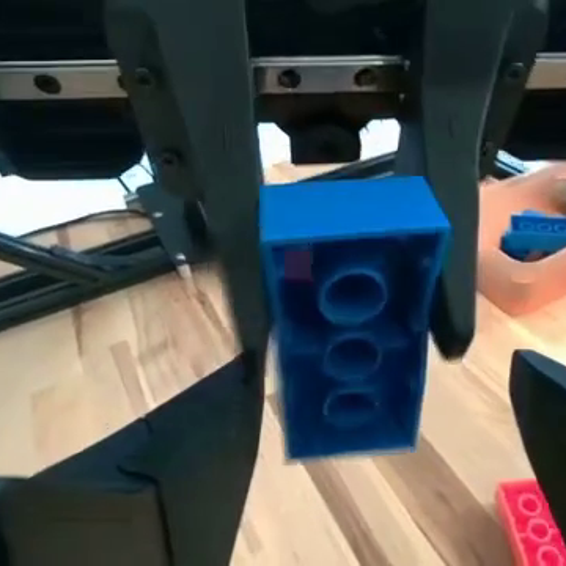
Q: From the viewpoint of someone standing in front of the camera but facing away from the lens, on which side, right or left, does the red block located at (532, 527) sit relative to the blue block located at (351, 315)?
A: right
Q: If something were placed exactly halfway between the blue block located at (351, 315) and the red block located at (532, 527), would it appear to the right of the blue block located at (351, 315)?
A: yes
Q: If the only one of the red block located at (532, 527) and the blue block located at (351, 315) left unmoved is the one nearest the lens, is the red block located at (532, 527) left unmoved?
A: no
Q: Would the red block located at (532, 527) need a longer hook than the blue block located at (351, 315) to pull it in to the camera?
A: yes
